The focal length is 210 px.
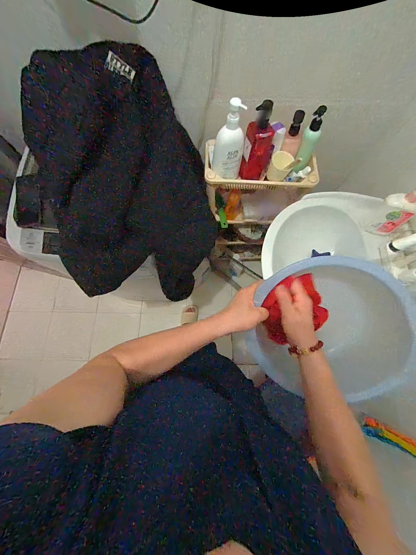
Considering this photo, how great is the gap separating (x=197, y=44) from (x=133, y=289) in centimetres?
117.9

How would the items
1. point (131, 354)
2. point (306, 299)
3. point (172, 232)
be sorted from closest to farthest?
point (131, 354) < point (306, 299) < point (172, 232)

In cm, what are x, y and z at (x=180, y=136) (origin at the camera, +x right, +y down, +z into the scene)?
(-9.9, -49.6, 73.7)

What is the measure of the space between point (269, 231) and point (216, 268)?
62.0 cm

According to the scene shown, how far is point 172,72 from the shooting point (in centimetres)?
60.7

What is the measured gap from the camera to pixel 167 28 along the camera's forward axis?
1.743 ft

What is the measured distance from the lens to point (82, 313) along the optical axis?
130.3 cm

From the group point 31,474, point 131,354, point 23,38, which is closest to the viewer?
point 31,474

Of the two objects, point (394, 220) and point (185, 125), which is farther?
point (185, 125)

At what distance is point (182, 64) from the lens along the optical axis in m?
0.593

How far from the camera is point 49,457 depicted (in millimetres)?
172

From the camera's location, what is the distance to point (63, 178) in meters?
0.590

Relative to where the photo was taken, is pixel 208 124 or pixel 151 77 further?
pixel 208 124

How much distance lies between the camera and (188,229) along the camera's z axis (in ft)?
3.032

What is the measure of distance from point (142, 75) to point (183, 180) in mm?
315

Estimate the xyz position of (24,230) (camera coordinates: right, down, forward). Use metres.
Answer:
(-0.554, -0.140, 0.632)

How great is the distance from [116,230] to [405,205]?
888mm

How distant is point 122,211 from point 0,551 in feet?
2.418

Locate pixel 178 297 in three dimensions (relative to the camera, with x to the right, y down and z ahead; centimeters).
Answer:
(-13.8, 9.4, 97.6)

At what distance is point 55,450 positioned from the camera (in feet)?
0.578

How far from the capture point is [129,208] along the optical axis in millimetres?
741

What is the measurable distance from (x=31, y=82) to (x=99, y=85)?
15.1 cm
